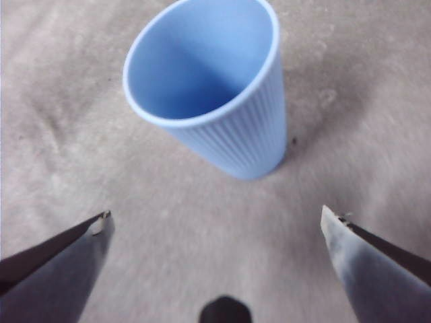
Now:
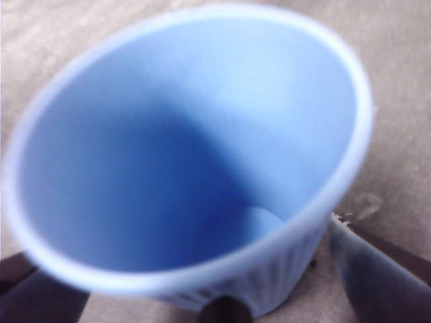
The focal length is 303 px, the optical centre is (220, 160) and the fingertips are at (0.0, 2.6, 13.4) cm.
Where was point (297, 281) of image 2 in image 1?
[284, 151]
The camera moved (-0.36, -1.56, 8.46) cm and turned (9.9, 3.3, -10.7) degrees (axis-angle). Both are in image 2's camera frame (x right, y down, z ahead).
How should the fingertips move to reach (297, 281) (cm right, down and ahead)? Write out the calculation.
Match in image 1: (284, 151)
Lens distortion: small
With the camera's turn undone = (284, 151) rotated by (-9.9, -3.3, 10.7) degrees = (262, 214)
Parallax in y = 214 - 281 = -67 px
Pixels from centre = 214 - 160 = 54 px
Depth = (focal length * move down - pixels from centre * move ahead) / parallax = (303 * (-1.56) - 54 * 8.46) / (-67) = (-472.68 - 456.84) / (-67) = -929.52 / (-67) = 13.9 cm
Right of the camera = (x - centre x) * depth / focal length = (297 - 220) * 13.9 / 303 = 3.5 cm
Down from the camera = (y - centre y) * depth / focal length = (281 - 160) * 13.9 / 303 = 5.6 cm
Offset = (right, down, depth) - fingertips = (3.5, 5.6, 13.9) - (0.0, 2.6, 13.4) = (3.5, 3.0, 0.5) cm
Between the fingers? no
